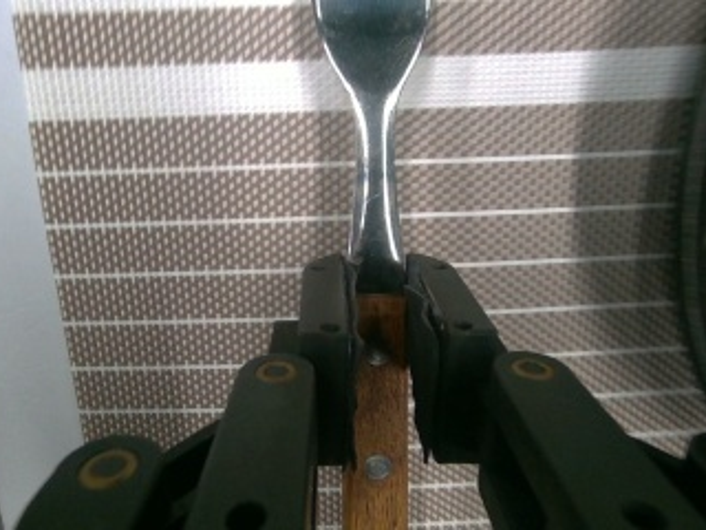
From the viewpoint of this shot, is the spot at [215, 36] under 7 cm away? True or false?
False.
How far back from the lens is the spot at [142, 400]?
13.3 cm.
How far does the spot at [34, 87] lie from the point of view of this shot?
10.8 cm.
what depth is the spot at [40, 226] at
11.8 cm.
